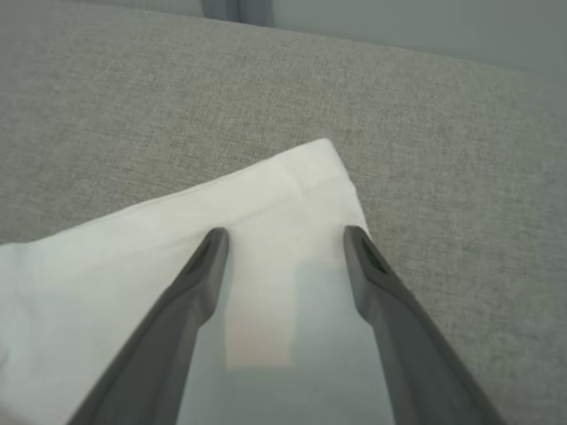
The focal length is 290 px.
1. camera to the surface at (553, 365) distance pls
10.3 centimetres
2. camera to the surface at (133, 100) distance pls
13.3 centimetres
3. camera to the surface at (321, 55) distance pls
15.3 centimetres
